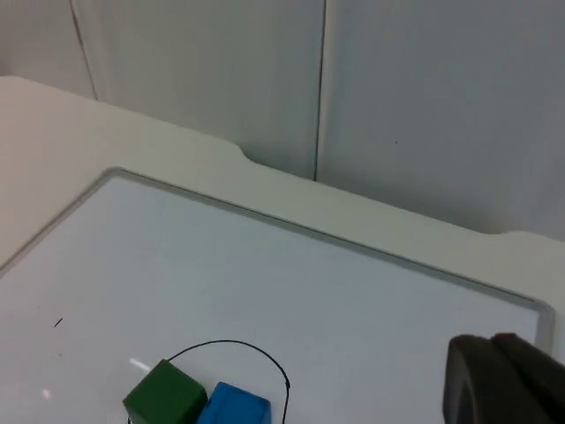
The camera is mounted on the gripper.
Query: Tell me the distance between the camera and the spot at (158, 119).
A: 154.6 cm
B: 85.4 cm
Result: B
Query: Tell me the distance between the camera and the spot at (332, 215).
A: 69.9 cm
B: 45.5 cm
Result: A
Query: Tell me the distance between the camera and the spot at (281, 318).
A: 27.3 cm
B: 12.9 cm
C: 57.6 cm
D: 121.6 cm
Result: C
Query: Tell me the distance between the camera and the spot at (120, 341).
A: 12.0 cm
B: 5.6 cm
C: 25.8 cm
D: 55.5 cm
Result: D
